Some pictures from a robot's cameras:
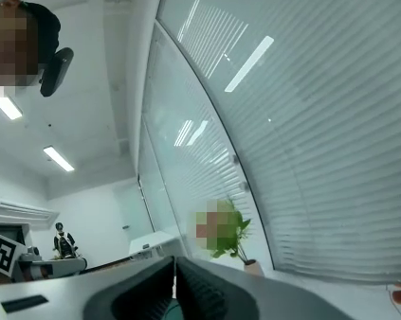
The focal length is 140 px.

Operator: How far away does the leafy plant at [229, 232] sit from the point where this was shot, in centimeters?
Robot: 29.0
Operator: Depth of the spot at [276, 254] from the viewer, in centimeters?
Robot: 42.4
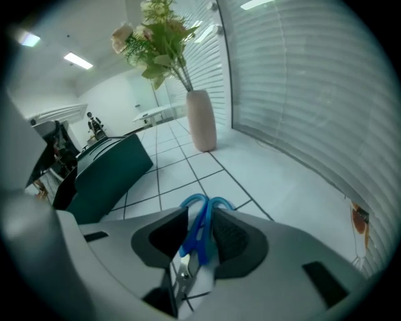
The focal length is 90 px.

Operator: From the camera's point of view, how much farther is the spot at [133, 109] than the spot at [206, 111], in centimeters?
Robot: 292.8
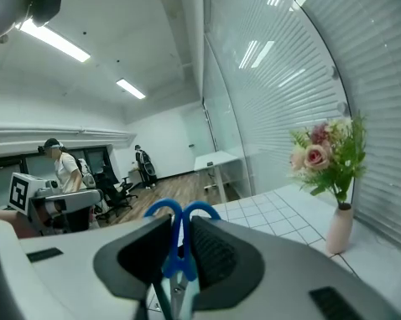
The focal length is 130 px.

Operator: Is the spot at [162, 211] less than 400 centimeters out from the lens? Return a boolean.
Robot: true
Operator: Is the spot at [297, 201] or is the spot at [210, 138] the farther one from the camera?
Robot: spot at [210, 138]
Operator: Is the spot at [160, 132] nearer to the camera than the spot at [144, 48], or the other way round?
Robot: spot at [144, 48]
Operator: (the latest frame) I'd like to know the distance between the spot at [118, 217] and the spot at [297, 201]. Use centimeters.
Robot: 309.2
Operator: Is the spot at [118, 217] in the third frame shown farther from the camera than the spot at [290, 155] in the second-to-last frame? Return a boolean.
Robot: true
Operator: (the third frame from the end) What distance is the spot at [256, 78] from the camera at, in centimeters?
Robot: 42.0
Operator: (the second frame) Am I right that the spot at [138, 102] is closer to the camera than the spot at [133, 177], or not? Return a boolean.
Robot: false
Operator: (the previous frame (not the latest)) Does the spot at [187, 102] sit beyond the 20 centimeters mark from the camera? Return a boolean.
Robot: false
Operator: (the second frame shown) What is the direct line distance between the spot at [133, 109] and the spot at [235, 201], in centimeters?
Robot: 463.6
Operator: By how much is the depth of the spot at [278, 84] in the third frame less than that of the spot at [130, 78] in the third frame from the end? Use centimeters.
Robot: 148.2
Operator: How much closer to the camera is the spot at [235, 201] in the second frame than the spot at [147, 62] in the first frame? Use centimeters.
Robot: 107.0
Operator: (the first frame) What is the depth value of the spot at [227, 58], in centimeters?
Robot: 49.2
